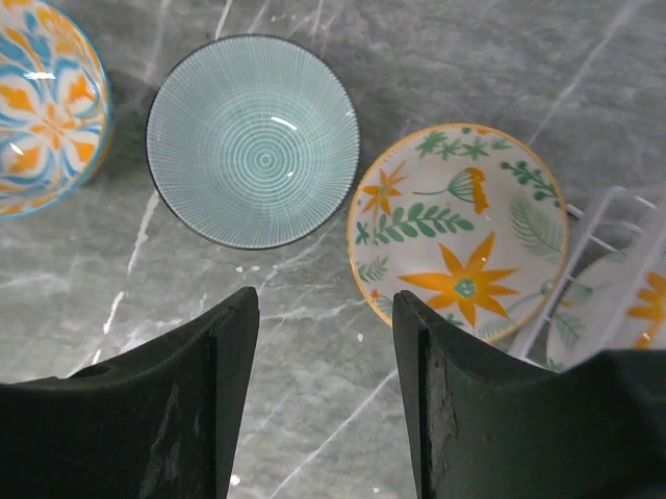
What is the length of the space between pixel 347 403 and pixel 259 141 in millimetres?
183

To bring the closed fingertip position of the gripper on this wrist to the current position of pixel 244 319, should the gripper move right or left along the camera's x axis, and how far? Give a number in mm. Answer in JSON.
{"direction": "left", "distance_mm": 27}

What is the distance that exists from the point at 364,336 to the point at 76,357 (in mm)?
195

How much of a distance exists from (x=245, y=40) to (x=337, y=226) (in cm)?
12.3

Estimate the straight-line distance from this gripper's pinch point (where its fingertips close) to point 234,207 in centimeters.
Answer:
12.2

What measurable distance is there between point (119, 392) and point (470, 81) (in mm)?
281

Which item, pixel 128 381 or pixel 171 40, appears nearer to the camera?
pixel 128 381

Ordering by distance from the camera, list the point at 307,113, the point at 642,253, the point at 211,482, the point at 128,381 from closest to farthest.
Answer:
the point at 128,381, the point at 211,482, the point at 642,253, the point at 307,113

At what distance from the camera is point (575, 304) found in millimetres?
226

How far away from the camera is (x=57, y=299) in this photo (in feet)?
0.891

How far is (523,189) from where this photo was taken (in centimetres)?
23.7

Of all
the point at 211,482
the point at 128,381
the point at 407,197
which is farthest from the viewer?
the point at 407,197

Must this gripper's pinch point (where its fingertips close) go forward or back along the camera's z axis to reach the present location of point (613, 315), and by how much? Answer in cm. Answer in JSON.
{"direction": "forward", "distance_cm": 2.7}

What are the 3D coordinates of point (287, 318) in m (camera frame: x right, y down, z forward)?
(-0.036, 0.049, 0.276)

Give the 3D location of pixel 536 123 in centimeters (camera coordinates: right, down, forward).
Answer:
(13.3, -8.4, 27.7)

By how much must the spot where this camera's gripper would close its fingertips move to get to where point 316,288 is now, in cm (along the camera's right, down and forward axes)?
(-1.3, 1.1, 12.7)

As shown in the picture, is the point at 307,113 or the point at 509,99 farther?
the point at 509,99

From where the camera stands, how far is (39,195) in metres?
0.231

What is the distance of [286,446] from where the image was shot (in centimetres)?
27.9

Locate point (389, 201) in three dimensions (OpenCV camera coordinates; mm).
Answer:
(31, -28, 257)

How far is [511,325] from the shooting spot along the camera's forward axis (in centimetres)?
22.8

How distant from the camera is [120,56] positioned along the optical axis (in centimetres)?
26.7

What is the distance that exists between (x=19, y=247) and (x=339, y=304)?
21.7 cm

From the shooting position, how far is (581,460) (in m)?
0.043

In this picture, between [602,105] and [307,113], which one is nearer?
[307,113]

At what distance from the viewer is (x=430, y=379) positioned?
94mm

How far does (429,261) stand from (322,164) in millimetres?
94
